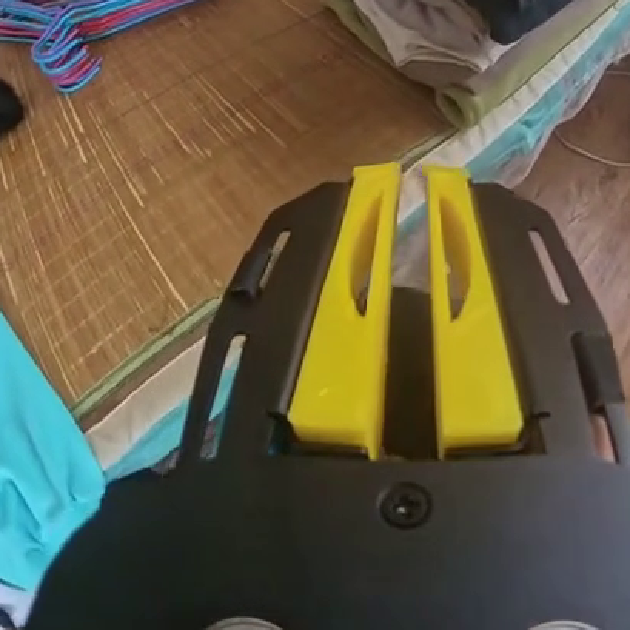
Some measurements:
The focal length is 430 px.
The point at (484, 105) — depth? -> Roughly 423 mm from the viewpoint.
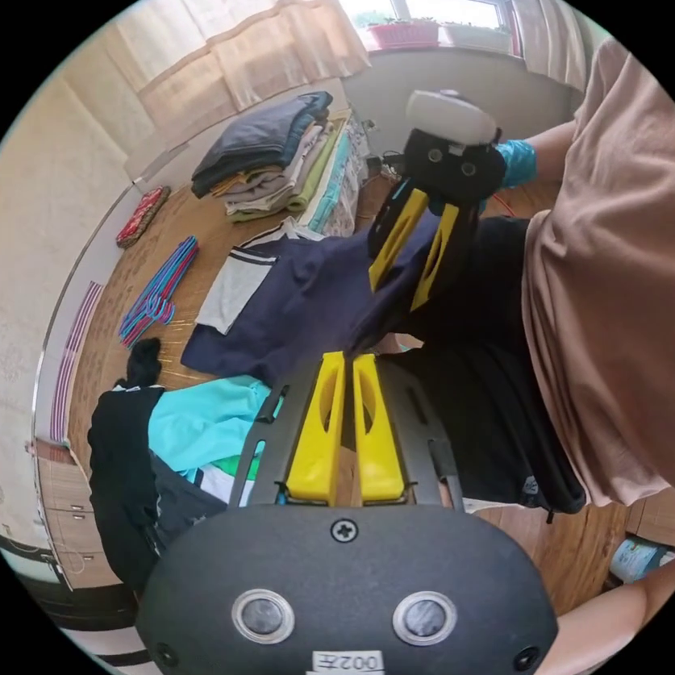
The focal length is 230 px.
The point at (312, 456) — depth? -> Roughly 69 mm from the viewpoint.
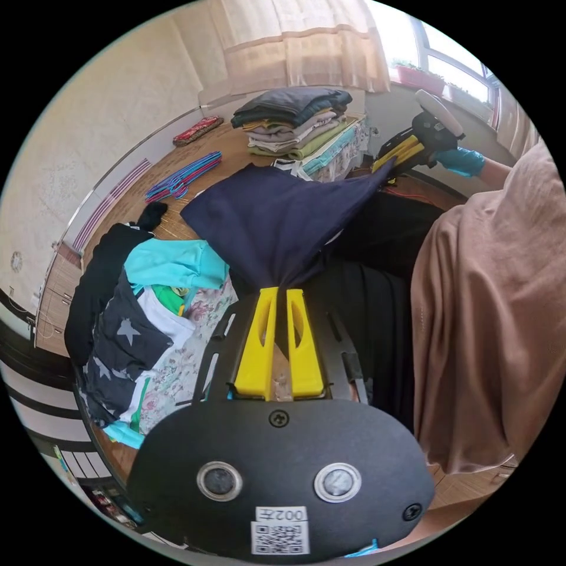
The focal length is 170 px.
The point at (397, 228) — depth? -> Roughly 230 mm from the viewpoint.
